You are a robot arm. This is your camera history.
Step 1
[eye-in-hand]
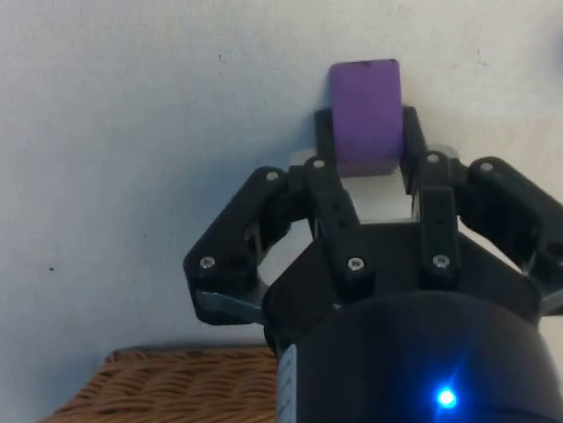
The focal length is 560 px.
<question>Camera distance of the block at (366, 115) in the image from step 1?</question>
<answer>The camera sees the block at (366, 115) in the image from step 1 at a depth of 23.5 cm.</answer>
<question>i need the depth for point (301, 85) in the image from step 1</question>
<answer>Seen from the camera, point (301, 85) in the image from step 1 lies at a depth of 24.2 cm.</answer>
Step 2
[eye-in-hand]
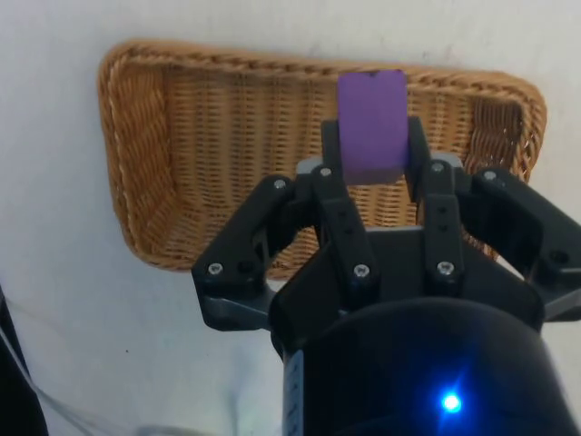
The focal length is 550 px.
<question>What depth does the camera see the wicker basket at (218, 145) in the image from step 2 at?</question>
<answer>By my estimate, the wicker basket at (218, 145) in the image from step 2 is 44.1 cm from the camera.</answer>
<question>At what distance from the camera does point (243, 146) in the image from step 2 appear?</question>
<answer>The camera sees point (243, 146) in the image from step 2 at a depth of 44.0 cm.</answer>
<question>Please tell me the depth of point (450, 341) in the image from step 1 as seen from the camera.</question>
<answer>Point (450, 341) in the image from step 1 is at a depth of 10.9 cm.</answer>
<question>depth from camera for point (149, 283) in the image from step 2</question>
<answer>The distance between the lens and point (149, 283) in the image from step 2 is 54.8 cm.</answer>
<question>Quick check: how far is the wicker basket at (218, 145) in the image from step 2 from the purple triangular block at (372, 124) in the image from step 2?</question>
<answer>The vector from the wicker basket at (218, 145) in the image from step 2 to the purple triangular block at (372, 124) in the image from step 2 has a length of 25.6 cm.</answer>
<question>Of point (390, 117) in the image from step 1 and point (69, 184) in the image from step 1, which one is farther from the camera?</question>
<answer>Of point (69, 184) in the image from step 1 and point (390, 117) in the image from step 1, the one farther from the camera is point (69, 184) in the image from step 1.</answer>
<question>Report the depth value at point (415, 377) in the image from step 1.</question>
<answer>The distance from the camera to point (415, 377) in the image from step 1 is 10.2 cm.</answer>
